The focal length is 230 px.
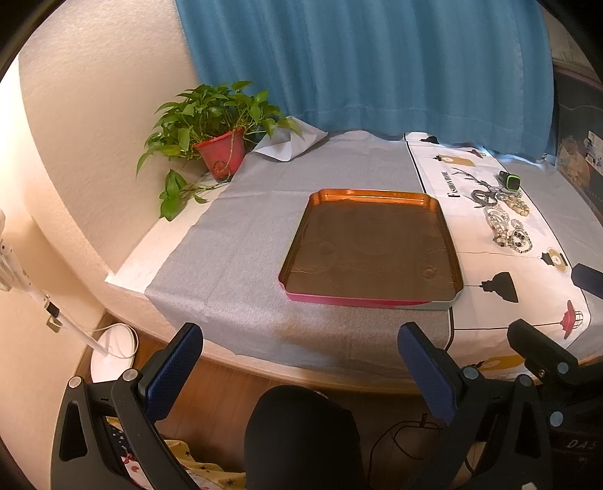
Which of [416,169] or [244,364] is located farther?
[244,364]

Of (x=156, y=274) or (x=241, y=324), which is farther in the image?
(x=156, y=274)

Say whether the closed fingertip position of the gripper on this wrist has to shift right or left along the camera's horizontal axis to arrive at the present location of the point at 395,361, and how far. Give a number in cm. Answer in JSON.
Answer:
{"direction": "right", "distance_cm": 12.5}

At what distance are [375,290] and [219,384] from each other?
0.74 meters

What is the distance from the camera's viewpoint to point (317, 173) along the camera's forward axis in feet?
1.81

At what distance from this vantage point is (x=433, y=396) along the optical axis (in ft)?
0.21

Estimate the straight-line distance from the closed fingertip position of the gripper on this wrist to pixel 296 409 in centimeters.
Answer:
16.0

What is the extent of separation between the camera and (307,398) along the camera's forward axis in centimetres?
23.5

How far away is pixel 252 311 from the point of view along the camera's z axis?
0.30 meters

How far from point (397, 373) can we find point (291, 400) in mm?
163

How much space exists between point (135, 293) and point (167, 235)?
0.17 m

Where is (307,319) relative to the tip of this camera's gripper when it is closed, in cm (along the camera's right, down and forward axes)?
(0.9, 4.3, 14.8)

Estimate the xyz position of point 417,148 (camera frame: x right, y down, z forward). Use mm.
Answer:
(360, -330, 591)

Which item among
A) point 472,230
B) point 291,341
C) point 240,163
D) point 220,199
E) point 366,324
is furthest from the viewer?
point 240,163

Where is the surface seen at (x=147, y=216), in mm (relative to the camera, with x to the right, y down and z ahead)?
(-420, -108, 537)

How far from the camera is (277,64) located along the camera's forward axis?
0.53m

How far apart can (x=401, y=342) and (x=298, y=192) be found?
0.45 meters

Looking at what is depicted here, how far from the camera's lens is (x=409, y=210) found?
38.7 cm

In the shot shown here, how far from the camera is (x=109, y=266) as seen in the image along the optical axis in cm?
42.9

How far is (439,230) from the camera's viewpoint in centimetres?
33.6

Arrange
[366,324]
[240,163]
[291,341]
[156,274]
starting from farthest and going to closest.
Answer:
[240,163], [156,274], [291,341], [366,324]

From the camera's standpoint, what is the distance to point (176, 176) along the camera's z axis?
56.6cm

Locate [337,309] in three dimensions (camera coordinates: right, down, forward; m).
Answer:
(0.046, 0.066, 0.279)

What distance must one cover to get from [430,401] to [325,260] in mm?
282

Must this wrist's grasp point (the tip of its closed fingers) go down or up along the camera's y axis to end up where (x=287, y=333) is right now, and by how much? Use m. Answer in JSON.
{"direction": "down", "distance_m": 0.063}

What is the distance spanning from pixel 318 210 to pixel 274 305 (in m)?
0.21
